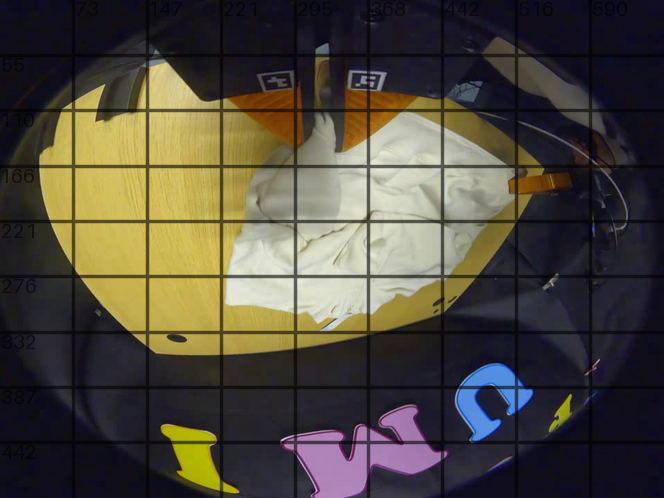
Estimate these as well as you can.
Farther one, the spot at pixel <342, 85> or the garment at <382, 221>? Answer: the garment at <382, 221>
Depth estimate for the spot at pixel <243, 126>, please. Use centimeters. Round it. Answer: about 20 cm
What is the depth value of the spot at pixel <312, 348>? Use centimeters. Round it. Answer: about 62 cm
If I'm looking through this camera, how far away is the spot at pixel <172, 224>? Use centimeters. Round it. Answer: about 25 cm
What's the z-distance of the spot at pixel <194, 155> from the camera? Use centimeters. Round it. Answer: about 20 cm
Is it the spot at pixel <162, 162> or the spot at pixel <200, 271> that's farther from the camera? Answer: the spot at pixel <200, 271>
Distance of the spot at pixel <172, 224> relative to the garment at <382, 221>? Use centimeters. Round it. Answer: about 31 cm
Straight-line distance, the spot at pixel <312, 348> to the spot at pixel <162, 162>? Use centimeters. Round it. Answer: about 65 cm
